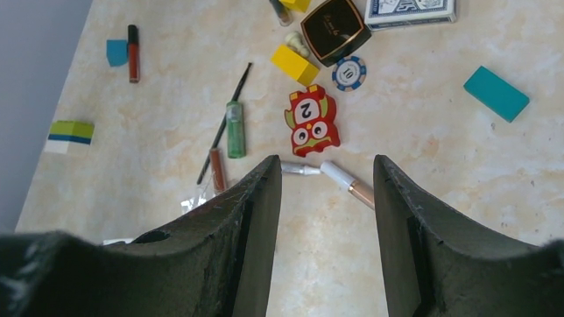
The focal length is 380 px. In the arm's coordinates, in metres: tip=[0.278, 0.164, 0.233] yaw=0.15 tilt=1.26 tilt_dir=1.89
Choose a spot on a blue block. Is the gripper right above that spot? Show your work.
Blue block: at (490, 89)
Spot straight below the gripper: (445, 209)
Error right in the image: about 0.051 m
Error up in the image: about 0.097 m
Image right, in the arm's axes = (cos(yaw), sin(yaw)) = (cos(0.15), sin(0.15)) = (0.989, 0.149)
Image up, in the arm's axes = (-sin(yaw), cos(yaw)) = (-0.149, 0.989)
Move = error right * image right + error up * image up = 0.051 * (0.989, 0.149) + 0.097 * (-0.149, 0.989) = (0.036, 0.104) m
Target = tip + move = (0.278, 0.164) + (0.036, 0.104) = (0.314, 0.268) m
Distance to move = sqrt(0.036^2 + 0.104^2) = 0.110 m
Lined up (within 0.02 m)? 0.110 >= 0.02, so no
